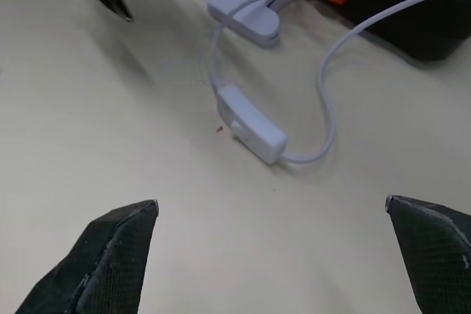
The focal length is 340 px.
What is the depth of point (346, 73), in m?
0.292
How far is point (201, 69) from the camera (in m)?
0.265
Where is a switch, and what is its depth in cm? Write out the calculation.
Pixel: (249, 128)
Edges: (215, 92), (280, 156)
Size in pixels = sqrt((280 - 215)^2 + (156 - 92)^2) = 91 px
True size: about 6.6 cm
Distance = focal length * true size / size in pixels = 340 * 6.6 / 91 = 24.7 cm
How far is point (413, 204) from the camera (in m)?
0.088
